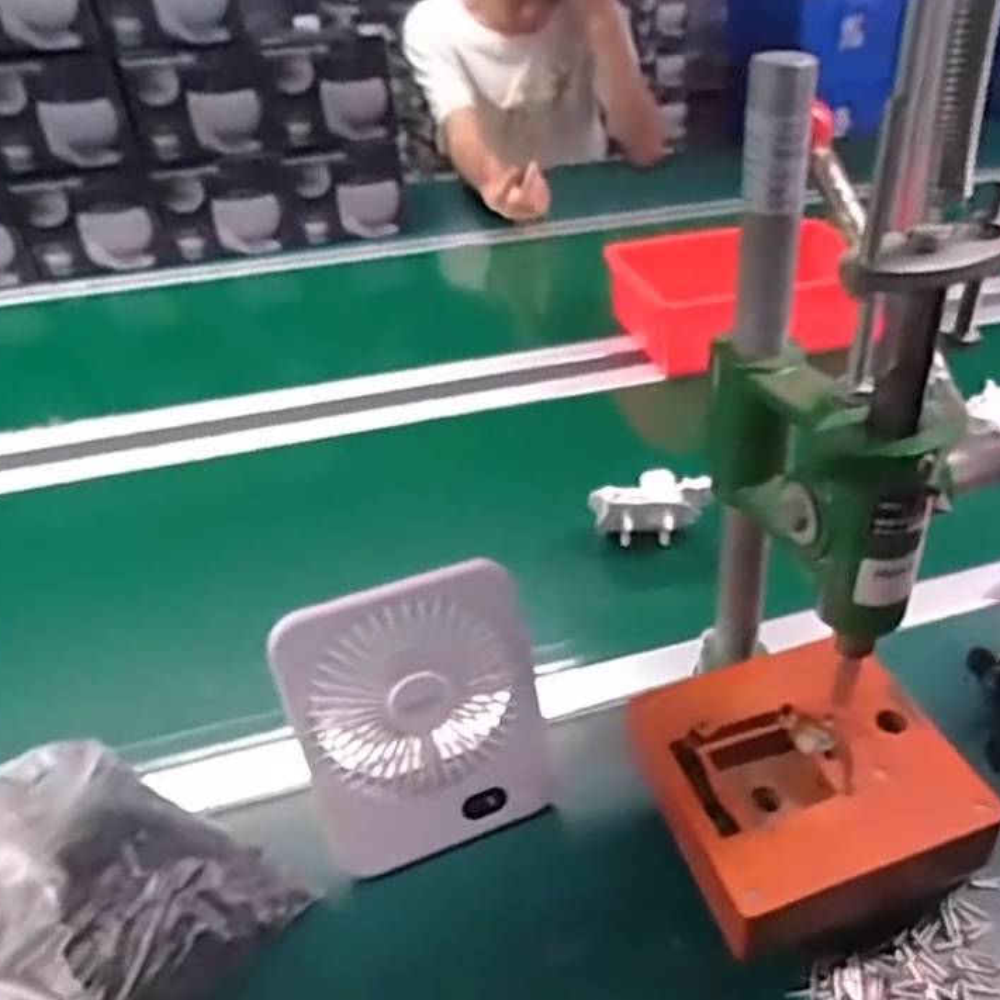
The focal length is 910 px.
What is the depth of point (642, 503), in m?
0.723
